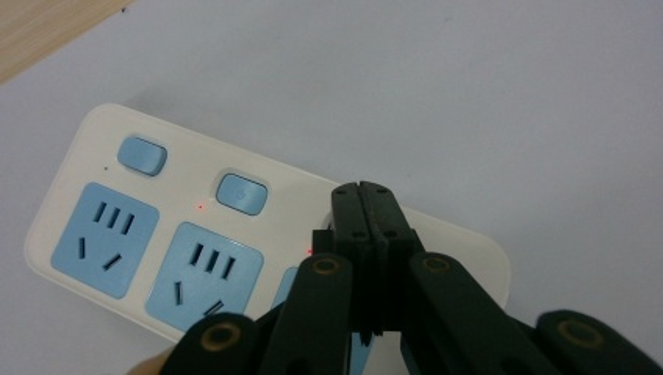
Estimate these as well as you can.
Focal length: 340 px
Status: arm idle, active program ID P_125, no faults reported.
Please tell me the depth of the point at [618, 132] as seen from the camera. Answer in m. Answer in JSON.

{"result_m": 0.136}

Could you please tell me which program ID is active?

The active program ID is P_125.

What's the camera's distance to the power strip at [157, 227] in m? Answer in JSON.

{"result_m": 0.120}

which is nearer, the point at [107, 105] or the point at [225, 49]
Answer in JSON.

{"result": "point at [107, 105]"}

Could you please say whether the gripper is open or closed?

The gripper appears to be closed.

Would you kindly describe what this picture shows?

A black gripper is positioned over a white power strip with light blue sockets and switches, resting on a pale surface.

How far apart are the power strip at [157, 227] and the point at [354, 163] in real space, point to point in m? Answer in JSON.

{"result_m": 0.080}

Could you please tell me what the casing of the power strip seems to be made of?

Most likely plastic.

